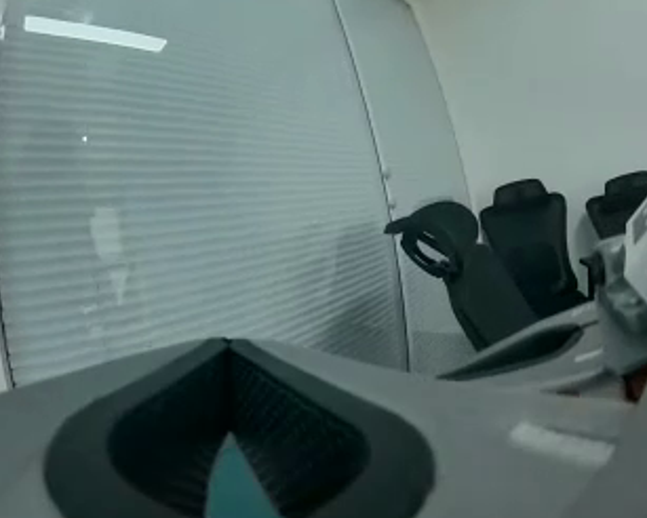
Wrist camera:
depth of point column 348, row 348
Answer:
Approx. 87.0 centimetres.
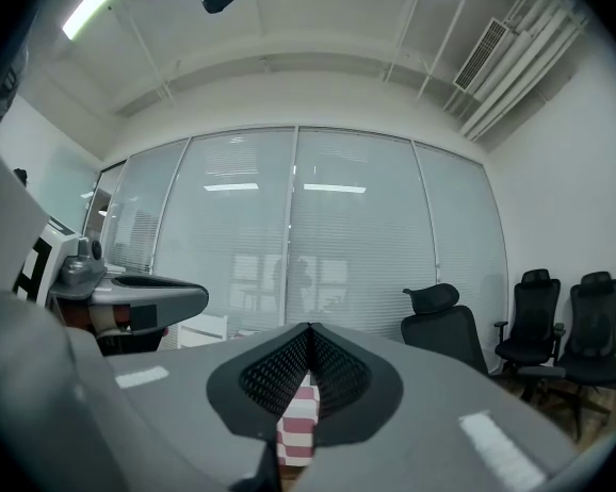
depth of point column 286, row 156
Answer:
Approx. 113.3 centimetres.
